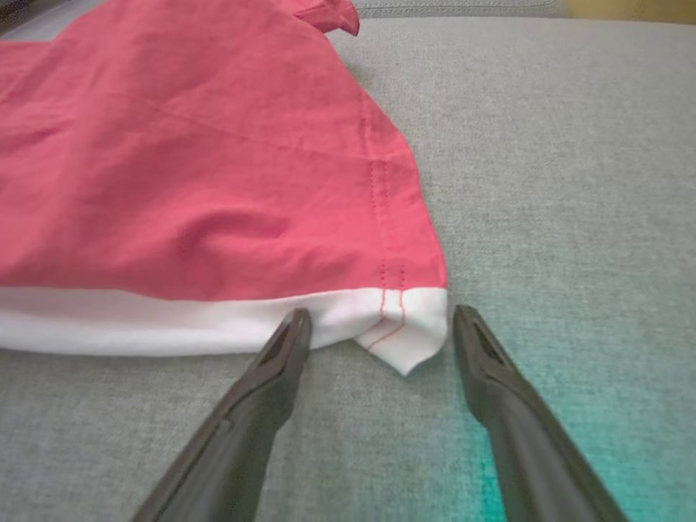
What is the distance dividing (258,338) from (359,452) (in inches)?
1.63

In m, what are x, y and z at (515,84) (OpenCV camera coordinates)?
(0.086, -0.091, 0.184)

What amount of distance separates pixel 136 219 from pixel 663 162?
0.638 feet

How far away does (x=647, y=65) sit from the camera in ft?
0.648

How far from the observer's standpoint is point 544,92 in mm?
177

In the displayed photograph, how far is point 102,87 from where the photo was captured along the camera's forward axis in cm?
12.5

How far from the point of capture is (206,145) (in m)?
0.126

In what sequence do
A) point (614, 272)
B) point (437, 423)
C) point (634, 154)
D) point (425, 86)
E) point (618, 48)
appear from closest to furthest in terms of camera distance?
point (437, 423) < point (614, 272) < point (634, 154) < point (425, 86) < point (618, 48)

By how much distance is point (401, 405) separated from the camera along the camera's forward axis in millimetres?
89

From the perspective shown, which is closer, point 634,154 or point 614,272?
point 614,272

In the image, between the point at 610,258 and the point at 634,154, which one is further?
the point at 634,154

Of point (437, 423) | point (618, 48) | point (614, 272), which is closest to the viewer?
point (437, 423)

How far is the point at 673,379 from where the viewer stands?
0.278 ft

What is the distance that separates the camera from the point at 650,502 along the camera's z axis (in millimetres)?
69

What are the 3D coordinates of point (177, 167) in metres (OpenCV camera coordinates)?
(-0.054, -0.030, 0.121)

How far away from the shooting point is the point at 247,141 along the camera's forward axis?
0.130 metres

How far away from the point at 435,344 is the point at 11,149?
0.161 metres

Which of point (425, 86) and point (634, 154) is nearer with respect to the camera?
point (634, 154)

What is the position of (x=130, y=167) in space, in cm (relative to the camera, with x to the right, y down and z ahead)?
(-6.6, -2.8, 11.5)

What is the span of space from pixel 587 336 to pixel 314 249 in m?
0.082

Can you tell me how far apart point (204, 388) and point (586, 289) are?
0.115 metres

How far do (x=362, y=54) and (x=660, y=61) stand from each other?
0.179 m

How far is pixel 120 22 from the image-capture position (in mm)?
155
